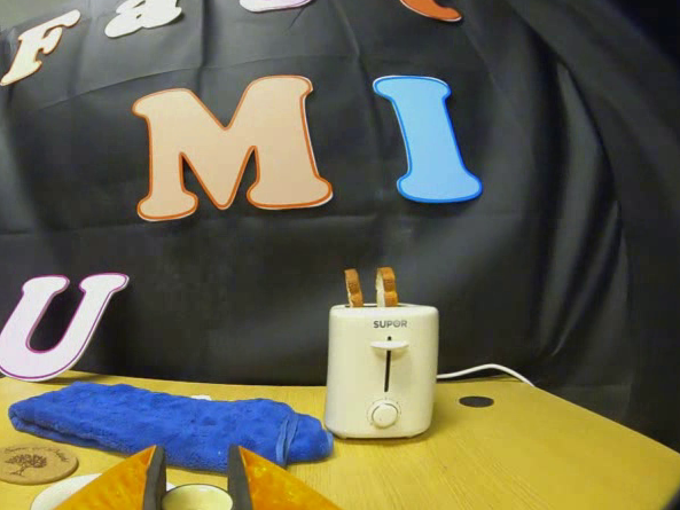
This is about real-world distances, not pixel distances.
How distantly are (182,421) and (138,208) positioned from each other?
0.543m

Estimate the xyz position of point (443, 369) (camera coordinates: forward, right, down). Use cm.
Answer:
(70.3, 22.6, 24.9)

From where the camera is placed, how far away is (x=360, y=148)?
729 mm

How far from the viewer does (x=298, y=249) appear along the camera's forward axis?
2.348 feet

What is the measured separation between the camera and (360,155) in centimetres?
72.8

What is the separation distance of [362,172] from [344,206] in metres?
0.090

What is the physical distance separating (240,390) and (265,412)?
0.264 meters

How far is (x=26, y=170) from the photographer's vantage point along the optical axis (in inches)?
27.79

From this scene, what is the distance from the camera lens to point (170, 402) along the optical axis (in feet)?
1.351

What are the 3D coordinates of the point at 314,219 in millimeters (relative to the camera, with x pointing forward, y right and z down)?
(717, -47, -78)

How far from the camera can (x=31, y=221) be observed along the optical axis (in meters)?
0.703

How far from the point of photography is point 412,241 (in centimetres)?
72.6

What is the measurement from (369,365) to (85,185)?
78.2 cm

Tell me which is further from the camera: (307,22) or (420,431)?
(307,22)

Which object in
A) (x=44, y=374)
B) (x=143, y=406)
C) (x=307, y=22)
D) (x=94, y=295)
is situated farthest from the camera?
(x=307, y=22)

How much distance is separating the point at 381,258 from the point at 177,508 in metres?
0.658

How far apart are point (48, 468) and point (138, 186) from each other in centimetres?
68.0

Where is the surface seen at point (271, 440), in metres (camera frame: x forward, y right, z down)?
(0.326, -0.057, 0.214)

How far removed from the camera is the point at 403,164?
732mm

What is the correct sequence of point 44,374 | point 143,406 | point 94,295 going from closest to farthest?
point 143,406 → point 44,374 → point 94,295

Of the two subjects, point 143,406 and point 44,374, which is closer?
point 143,406

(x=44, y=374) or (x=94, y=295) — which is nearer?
(x=44, y=374)

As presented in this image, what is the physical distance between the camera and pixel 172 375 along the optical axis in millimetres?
697
